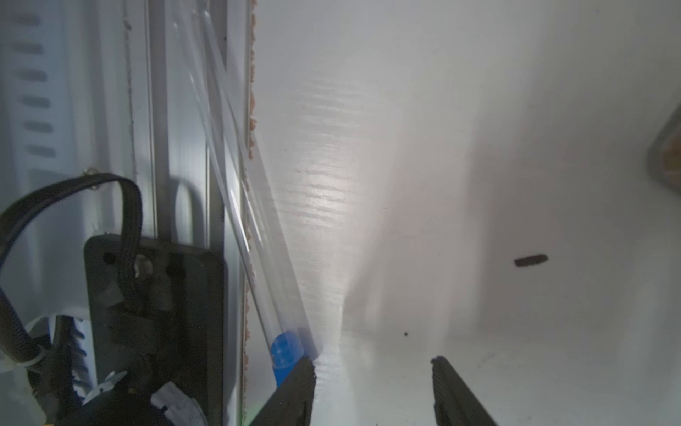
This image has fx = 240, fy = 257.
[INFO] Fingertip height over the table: 21 mm
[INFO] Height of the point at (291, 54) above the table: 0 mm
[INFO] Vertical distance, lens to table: 106 mm
